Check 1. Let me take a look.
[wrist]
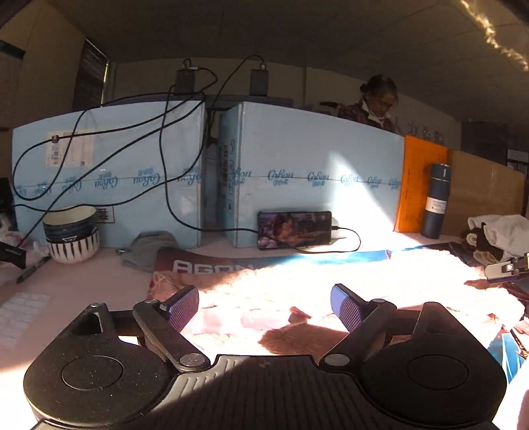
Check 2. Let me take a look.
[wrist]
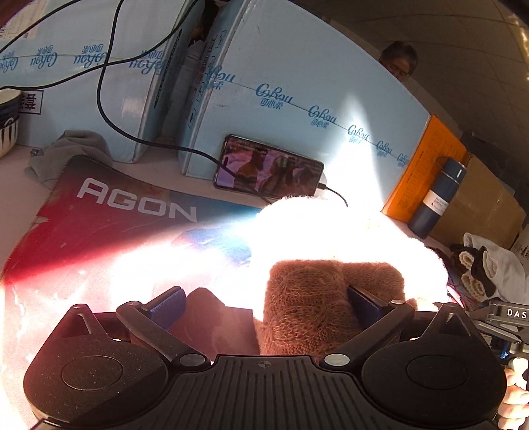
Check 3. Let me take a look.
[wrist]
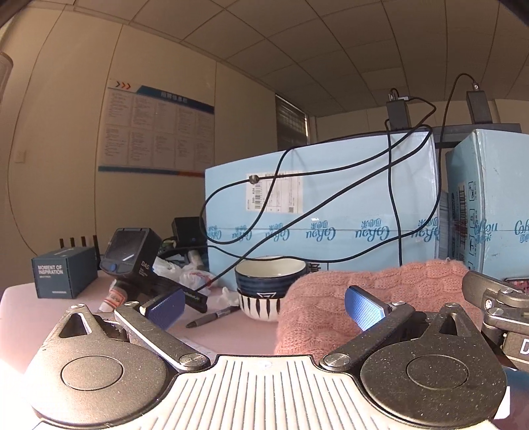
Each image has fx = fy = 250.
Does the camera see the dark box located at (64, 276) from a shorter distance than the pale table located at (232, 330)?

no

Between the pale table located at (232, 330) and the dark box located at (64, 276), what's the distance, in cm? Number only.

38.9

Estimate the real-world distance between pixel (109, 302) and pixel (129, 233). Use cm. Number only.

10.3

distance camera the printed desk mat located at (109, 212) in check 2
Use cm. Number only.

19.4

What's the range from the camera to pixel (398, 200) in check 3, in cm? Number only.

30.6

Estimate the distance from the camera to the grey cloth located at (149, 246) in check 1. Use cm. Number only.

37.3

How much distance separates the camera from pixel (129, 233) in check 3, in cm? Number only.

31.9

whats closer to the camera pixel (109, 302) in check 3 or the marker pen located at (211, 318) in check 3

pixel (109, 302) in check 3

